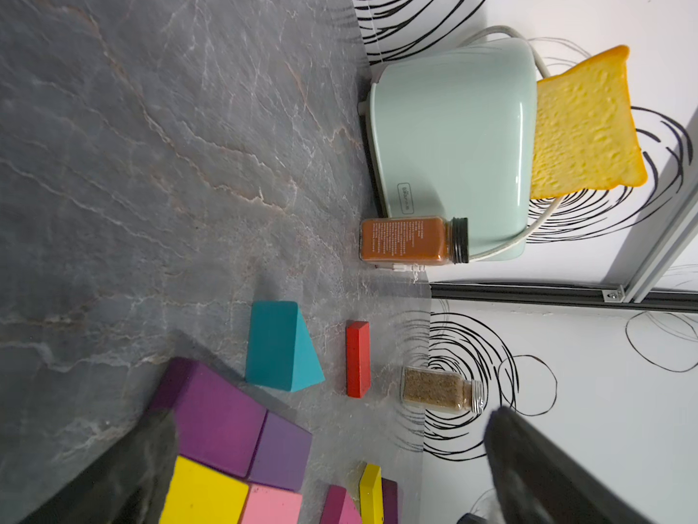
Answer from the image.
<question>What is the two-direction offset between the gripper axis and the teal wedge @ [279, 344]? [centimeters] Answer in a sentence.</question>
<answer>The in-plane displacement from the gripper axis to the teal wedge @ [279, 344] amounts to 2.5 cm to the left and 3.6 cm down.</answer>
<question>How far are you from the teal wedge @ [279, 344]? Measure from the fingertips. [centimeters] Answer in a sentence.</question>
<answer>The gap from the gripper tips to the teal wedge @ [279, 344] is around 7.9 cm.</answer>
